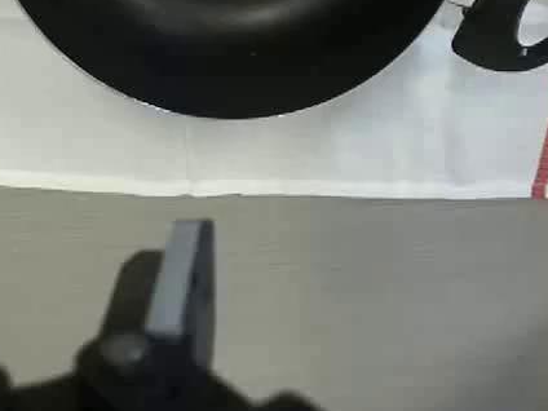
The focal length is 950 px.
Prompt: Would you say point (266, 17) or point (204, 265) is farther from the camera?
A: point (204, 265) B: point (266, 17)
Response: B

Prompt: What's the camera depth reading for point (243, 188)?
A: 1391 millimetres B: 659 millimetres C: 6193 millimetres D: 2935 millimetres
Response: B

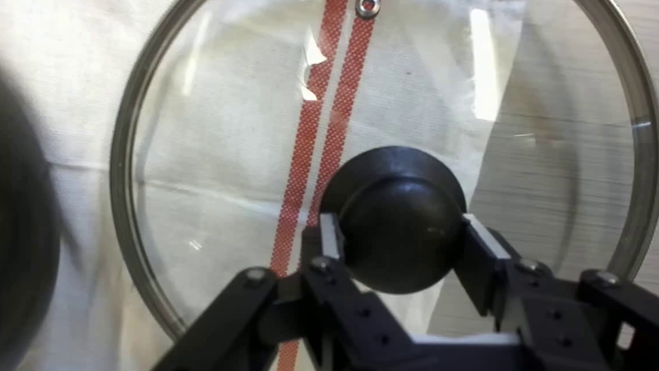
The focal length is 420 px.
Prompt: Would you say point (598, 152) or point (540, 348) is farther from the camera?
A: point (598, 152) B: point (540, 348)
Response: A

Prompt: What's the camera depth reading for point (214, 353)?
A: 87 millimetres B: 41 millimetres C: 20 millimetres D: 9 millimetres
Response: A

